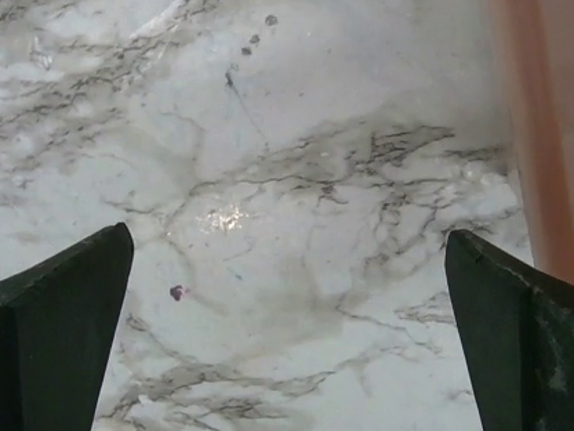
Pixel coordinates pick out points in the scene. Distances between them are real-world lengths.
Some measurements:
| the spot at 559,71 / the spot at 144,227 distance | 0.22 metres |
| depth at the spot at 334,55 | 0.25 metres |
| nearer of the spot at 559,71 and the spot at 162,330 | The spot at 559,71 |
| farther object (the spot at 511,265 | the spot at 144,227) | The spot at 144,227 |
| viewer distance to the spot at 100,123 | 0.28 metres |
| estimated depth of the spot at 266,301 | 0.30 metres |
